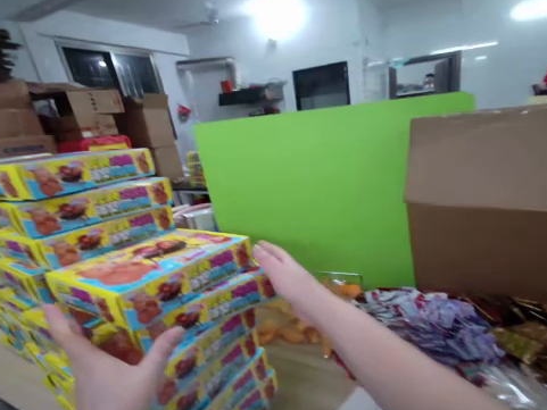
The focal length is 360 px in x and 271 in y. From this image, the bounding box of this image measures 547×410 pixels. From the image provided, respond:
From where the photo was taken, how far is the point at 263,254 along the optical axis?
0.406 metres

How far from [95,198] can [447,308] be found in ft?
2.308

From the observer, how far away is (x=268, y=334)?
769 mm

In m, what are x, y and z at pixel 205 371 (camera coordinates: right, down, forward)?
(-0.077, 0.250, 0.391)

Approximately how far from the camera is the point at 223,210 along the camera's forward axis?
3.182 feet

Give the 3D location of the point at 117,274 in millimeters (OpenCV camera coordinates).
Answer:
(-156, 93, 344)

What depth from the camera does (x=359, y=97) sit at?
4196 millimetres

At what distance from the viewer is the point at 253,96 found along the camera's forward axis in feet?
13.828

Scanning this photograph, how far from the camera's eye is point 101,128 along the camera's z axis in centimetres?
260.2

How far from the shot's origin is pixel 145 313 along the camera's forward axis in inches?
12.68

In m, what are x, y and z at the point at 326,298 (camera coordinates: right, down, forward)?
(0.047, 0.115, 0.329)

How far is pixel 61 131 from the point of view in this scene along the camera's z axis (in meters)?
2.436

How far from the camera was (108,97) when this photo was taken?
97.25 inches
